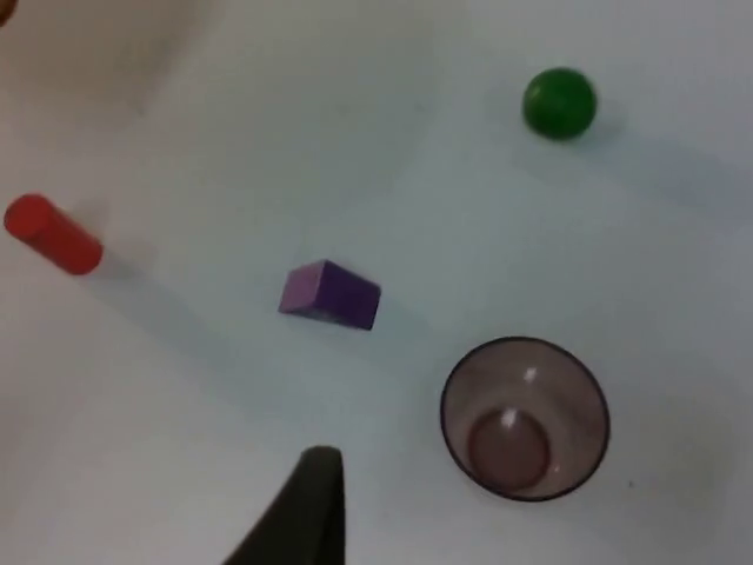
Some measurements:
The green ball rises 0.037 meters from the table.
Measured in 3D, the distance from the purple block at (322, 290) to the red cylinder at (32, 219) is 0.167 meters.
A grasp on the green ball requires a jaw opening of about 0.043 meters.
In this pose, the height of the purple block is 0.032 meters.
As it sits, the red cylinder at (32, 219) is 0.060 meters tall.
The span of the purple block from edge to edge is 0.033 meters.
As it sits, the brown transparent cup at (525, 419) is 0.095 meters tall.
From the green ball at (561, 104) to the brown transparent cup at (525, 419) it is 0.189 meters.
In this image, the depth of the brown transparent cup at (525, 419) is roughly 0.391 meters.
